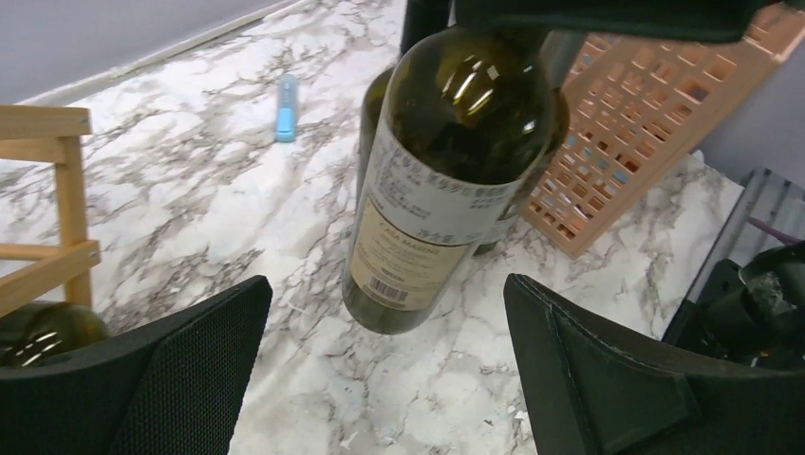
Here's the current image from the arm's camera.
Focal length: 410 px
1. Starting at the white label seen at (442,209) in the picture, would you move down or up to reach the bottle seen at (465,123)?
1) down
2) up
2
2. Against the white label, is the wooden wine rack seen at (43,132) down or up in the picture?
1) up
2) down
1
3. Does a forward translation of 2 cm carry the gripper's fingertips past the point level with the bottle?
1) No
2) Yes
1
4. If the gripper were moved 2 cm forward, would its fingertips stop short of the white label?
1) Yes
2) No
1
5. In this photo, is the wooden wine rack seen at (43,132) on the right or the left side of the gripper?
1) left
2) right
1
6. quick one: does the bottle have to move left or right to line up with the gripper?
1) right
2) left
2
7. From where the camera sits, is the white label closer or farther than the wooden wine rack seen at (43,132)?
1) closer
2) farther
1
